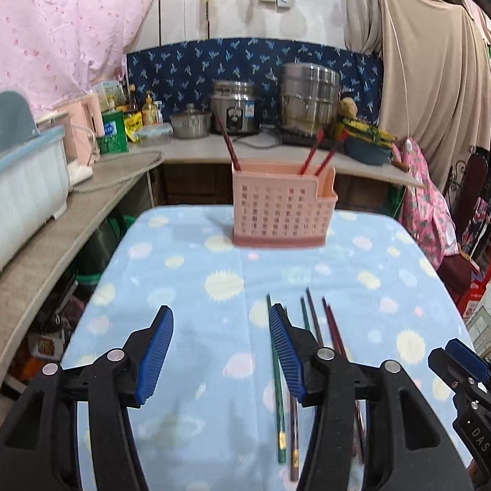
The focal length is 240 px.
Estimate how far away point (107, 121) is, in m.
0.694
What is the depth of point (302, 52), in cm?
86.2
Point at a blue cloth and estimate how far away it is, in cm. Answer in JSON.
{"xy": [205, 438], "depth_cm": 19.1}
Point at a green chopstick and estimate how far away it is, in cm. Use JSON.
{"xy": [281, 442], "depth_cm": 18.0}
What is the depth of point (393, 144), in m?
0.954
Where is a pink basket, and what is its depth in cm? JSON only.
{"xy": [281, 209], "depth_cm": 38.3}
